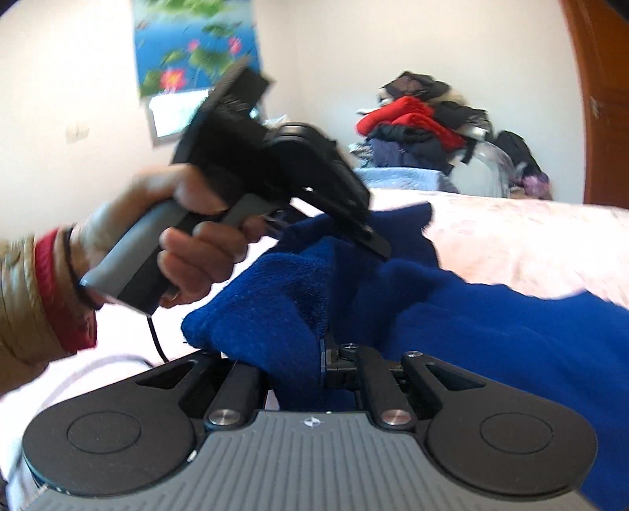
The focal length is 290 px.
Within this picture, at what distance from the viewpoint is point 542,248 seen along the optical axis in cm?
34.5

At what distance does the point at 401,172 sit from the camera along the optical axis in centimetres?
92.7

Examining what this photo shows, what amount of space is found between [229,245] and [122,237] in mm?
72

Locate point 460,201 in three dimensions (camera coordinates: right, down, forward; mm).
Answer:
(335, -141, 585)

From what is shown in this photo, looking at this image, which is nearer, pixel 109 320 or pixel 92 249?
pixel 92 249

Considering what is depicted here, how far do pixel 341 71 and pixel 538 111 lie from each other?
5.798 feet

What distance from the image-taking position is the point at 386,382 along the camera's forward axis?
7.2 centimetres

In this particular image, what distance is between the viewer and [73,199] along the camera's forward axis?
146.9 centimetres

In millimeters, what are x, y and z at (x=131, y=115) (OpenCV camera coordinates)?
(-1307, -1087, 1630)

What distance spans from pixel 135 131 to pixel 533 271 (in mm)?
2313

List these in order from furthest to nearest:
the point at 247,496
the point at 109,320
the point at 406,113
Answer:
1. the point at 406,113
2. the point at 109,320
3. the point at 247,496

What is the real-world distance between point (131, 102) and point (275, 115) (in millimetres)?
1376

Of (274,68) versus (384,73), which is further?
(274,68)

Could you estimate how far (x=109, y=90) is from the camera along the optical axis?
1.44 metres

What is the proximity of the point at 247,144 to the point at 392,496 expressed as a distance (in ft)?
0.56

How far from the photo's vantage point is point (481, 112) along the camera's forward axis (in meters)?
1.62

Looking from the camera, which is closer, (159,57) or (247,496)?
(247,496)

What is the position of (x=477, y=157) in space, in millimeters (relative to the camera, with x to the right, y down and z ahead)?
(1031, -662, 1514)

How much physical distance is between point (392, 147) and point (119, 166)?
1840mm

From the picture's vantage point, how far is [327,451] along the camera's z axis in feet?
0.15

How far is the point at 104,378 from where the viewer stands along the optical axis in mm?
251

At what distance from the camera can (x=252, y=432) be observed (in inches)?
2.03

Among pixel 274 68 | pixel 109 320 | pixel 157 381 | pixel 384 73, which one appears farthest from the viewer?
pixel 274 68
